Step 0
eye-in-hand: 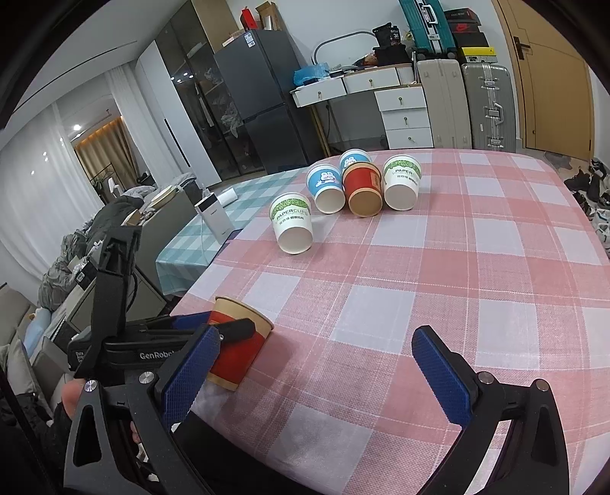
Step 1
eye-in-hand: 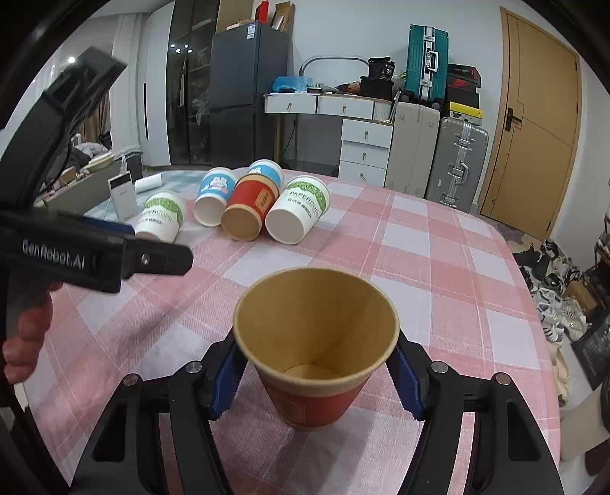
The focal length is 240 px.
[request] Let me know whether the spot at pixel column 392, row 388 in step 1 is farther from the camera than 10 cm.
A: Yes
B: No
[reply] A: Yes
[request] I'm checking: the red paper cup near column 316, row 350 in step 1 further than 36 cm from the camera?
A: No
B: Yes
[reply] A: No
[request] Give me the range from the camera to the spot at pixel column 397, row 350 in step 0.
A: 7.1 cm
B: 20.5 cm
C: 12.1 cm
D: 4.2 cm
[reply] B: 20.5 cm
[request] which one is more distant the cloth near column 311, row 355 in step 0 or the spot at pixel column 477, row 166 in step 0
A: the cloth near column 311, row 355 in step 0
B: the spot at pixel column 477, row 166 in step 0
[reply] B: the spot at pixel column 477, row 166 in step 0
